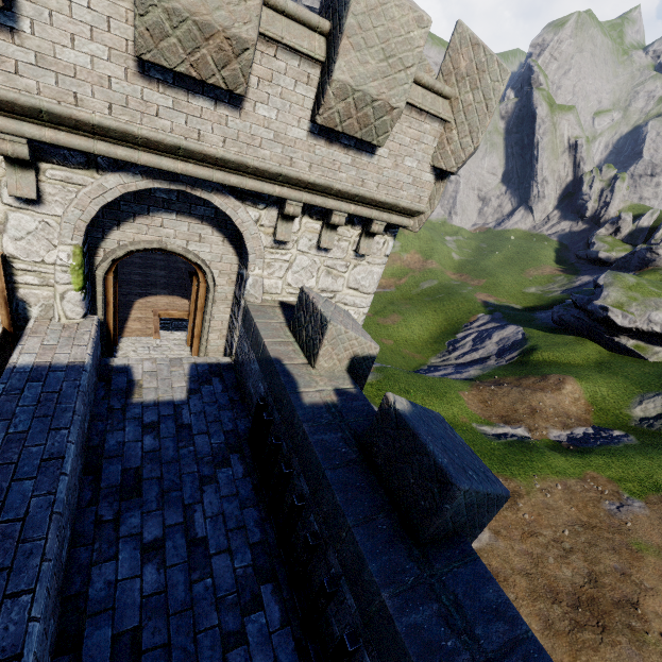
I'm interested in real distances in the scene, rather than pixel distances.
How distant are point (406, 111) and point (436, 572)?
7.01m

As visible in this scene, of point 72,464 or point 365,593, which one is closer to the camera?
point 365,593

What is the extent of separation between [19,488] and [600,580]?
74.6 ft

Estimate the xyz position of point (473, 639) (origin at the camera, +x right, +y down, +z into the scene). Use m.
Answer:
(1.26, 2.72, 2.99)

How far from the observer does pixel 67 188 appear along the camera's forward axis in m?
5.22

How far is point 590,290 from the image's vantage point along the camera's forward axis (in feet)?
135

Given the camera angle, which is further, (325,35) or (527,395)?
(527,395)

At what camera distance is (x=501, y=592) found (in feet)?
11.2

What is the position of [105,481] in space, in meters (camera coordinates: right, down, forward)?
(-3.25, 2.17, 4.89)

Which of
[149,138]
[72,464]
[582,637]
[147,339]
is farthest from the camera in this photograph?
[582,637]

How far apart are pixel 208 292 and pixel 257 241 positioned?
1827 millimetres

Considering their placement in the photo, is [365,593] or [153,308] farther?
[153,308]

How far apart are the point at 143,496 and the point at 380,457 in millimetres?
3470

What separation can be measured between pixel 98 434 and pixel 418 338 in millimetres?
46302

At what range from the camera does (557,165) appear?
253 ft

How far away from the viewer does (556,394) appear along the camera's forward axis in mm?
30224

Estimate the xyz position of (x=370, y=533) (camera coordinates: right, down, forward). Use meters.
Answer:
(0.41, 2.13, 3.55)

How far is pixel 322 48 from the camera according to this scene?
515cm

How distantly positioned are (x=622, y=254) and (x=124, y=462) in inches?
3071

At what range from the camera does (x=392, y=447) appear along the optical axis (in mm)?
3971

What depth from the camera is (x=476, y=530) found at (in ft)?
13.6

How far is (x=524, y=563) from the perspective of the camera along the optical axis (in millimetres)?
16805

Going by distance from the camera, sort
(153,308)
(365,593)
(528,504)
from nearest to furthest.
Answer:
1. (365,593)
2. (153,308)
3. (528,504)
